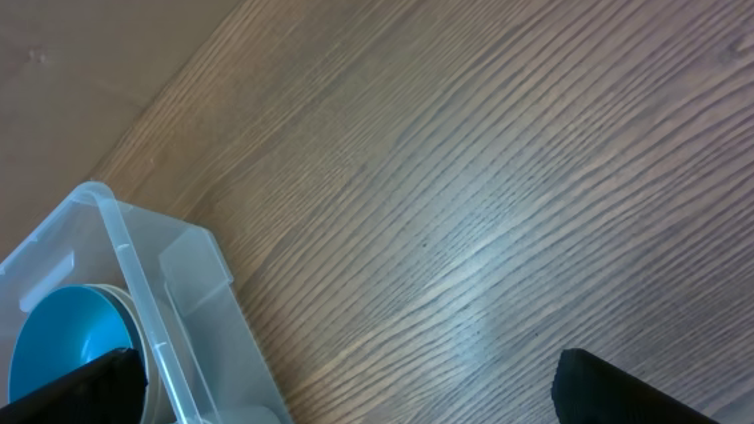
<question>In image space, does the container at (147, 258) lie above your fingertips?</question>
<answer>Yes</answer>
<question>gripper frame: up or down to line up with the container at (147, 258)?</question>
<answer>down</answer>
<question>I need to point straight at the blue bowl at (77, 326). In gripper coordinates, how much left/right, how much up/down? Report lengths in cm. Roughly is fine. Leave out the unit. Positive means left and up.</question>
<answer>(27, -21)</answer>
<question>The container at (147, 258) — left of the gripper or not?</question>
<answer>Yes</answer>
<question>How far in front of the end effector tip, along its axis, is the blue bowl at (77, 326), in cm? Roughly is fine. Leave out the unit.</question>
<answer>27</answer>
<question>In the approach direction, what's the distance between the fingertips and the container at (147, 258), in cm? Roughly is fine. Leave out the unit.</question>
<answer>22</answer>
